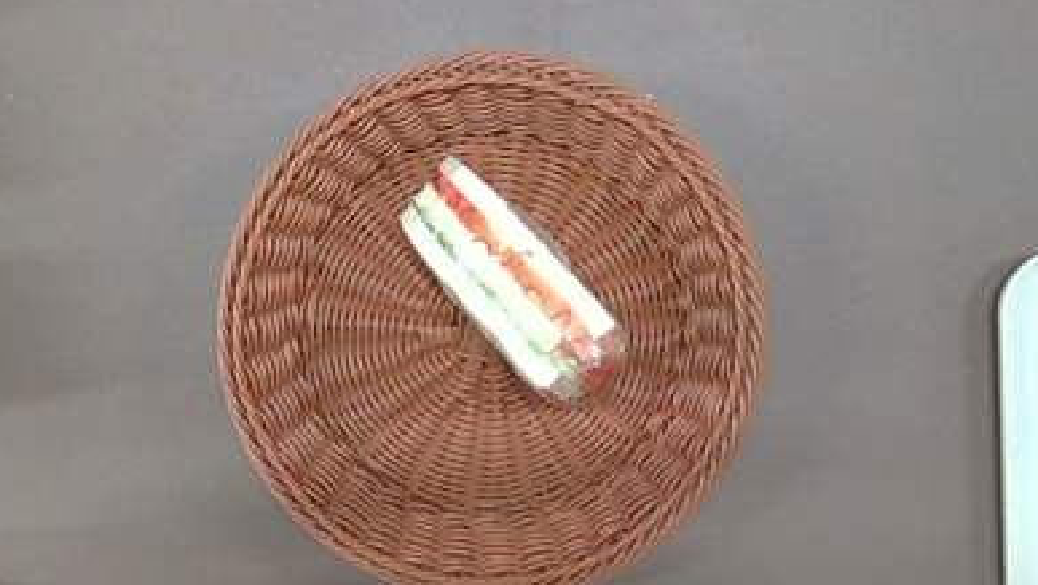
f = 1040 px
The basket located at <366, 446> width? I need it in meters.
0.293 m

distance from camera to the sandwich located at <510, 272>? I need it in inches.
20.1 in

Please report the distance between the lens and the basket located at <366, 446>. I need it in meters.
0.614 m

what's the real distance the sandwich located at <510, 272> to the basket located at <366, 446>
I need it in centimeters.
15.7 cm

